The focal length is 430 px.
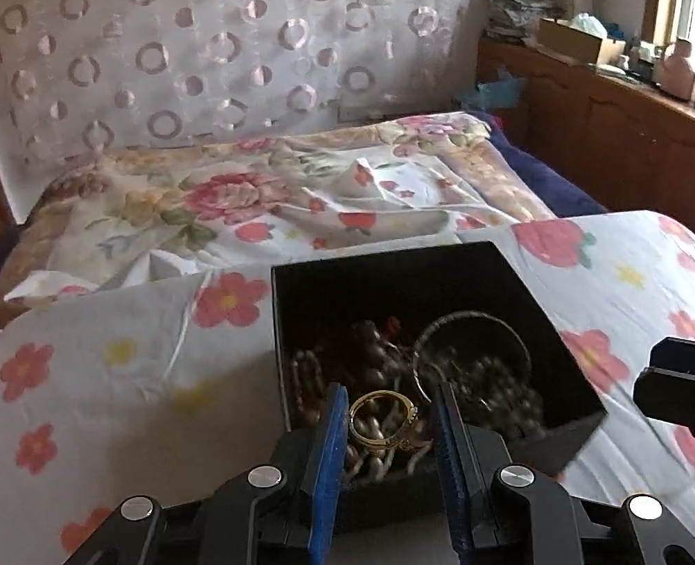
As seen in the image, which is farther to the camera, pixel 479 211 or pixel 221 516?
pixel 479 211

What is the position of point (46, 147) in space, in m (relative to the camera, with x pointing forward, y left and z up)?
(1.558, 1.423, 0.626)

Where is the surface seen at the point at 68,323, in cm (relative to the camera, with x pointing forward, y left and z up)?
(27.6, 21.5, -3.0)

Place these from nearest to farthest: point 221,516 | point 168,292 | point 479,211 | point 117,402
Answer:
point 221,516, point 117,402, point 168,292, point 479,211

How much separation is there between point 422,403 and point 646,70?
6.126 feet

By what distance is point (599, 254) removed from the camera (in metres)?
0.32

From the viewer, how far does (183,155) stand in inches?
45.95

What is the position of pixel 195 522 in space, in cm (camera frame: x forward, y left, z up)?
(6.5, 2.9, -4.3)

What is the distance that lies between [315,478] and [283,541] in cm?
1.6

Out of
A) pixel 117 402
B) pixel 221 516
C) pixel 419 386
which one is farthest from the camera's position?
pixel 117 402

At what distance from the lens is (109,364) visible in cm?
24.6

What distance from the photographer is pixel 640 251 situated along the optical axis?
0.33 metres

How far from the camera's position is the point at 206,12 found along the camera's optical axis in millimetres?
1484

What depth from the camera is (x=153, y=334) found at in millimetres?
267

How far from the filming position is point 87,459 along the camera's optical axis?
0.19 metres

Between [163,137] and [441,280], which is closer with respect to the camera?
[441,280]

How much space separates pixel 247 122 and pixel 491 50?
4.069 feet

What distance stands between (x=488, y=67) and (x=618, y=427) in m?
2.12

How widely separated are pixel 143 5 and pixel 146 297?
174.4 cm

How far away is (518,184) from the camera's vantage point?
994 mm

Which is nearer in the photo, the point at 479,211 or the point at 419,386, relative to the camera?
the point at 419,386

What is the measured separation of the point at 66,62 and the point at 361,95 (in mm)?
1418

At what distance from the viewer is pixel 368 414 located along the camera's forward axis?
0.19 metres
